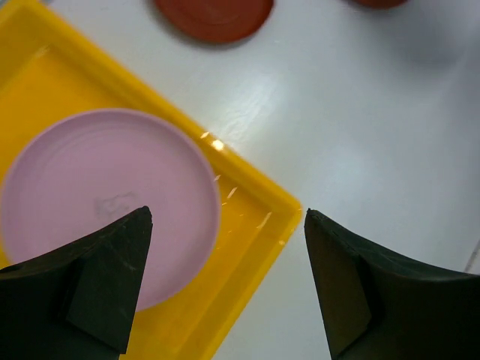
L/R of the pink plate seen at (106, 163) w.r.t. gripper: Left.
forward reach from the fingertips to the pink plate: 12.3 centimetres.
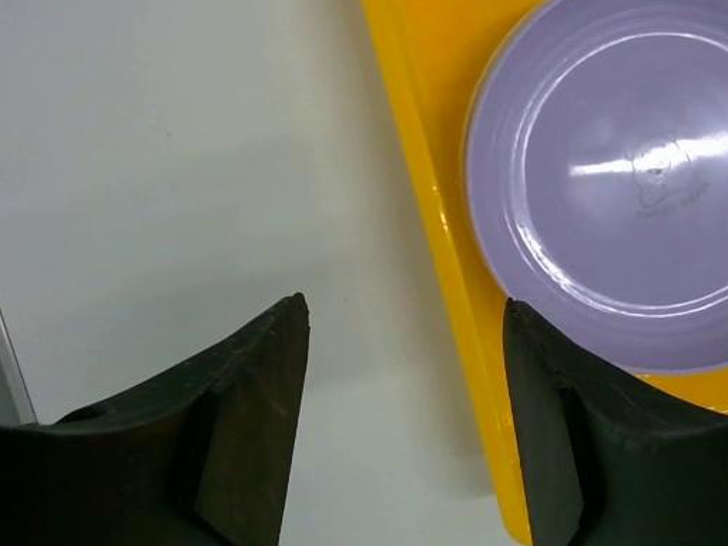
L/R of the round lavender plastic plate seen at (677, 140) w.r.t. gripper: Right.
forward reach from the fingertips to the round lavender plastic plate: 14.7 centimetres.
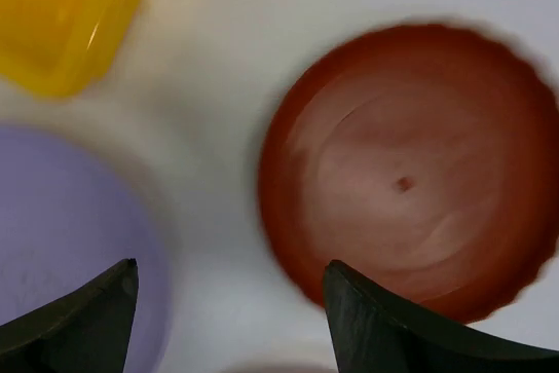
L/R of the bright yellow low-walled plastic bin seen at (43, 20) w.r.t. gripper: Left.
forward reach from the fingertips to the bright yellow low-walled plastic bin: 16.1 centimetres.
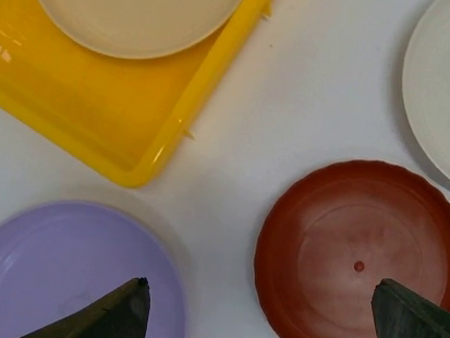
L/R of the bright yellow low-walled plastic bin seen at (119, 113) w.r.t. gripper: Left.
forward reach from the fingertips to the bright yellow low-walled plastic bin: 24.0 centimetres.
